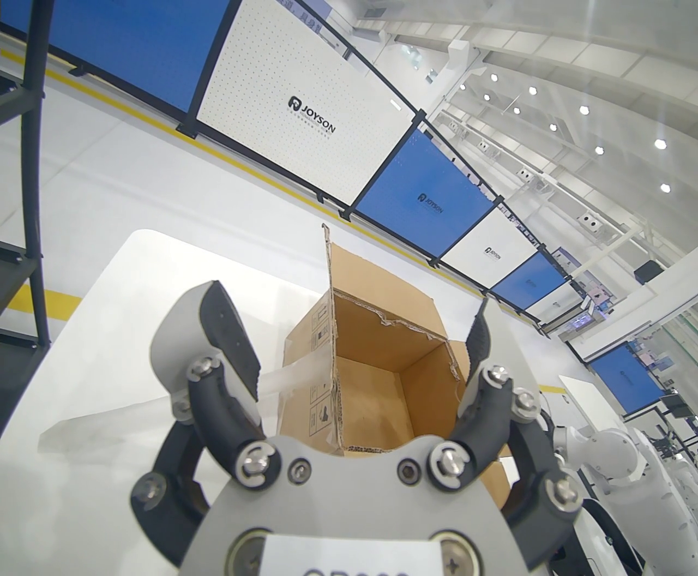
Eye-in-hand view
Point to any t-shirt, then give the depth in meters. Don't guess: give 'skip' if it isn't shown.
skip
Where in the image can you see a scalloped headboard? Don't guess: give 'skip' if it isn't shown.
skip
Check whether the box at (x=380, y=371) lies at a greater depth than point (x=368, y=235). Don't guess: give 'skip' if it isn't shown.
no
